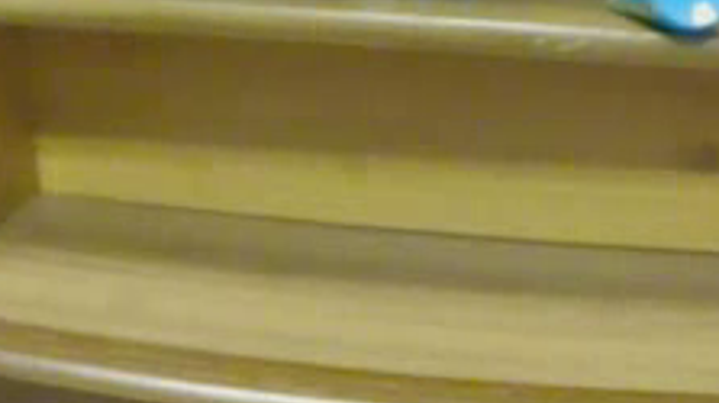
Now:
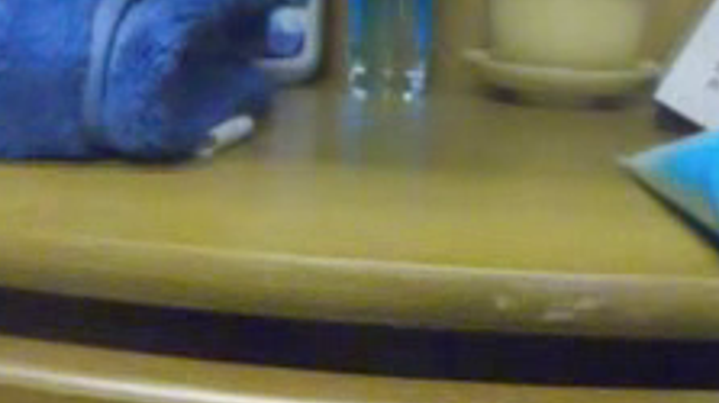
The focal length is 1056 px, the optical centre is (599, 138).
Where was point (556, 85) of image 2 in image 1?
out of view
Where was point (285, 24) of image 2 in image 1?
out of view
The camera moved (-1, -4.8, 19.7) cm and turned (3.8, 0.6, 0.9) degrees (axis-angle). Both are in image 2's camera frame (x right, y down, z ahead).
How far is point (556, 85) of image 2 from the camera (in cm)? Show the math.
In image 1: out of view, so can't triangulate
Estimated depth ≈ 43.3 cm
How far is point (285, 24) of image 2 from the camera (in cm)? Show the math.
In image 1: out of view, so can't triangulate
Estimated depth ≈ 45.7 cm
